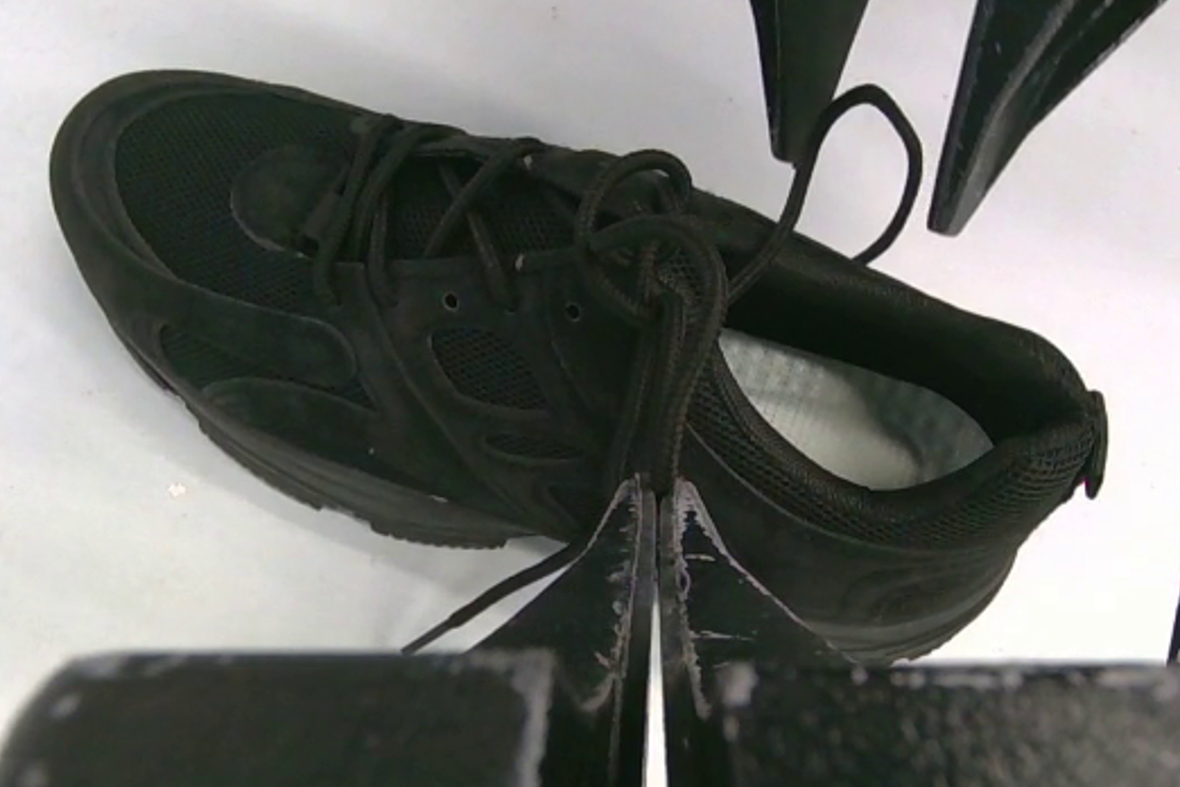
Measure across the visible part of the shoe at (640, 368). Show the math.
Real size: about 23.7 cm
Endpoints: (134, 356), (1078, 379)
Size in pixels = sqrt((1078 - 134)^2 + (379 - 356)^2) = 944 px
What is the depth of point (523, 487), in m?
0.21
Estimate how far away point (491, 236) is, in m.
0.20
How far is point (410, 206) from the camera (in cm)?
20.6
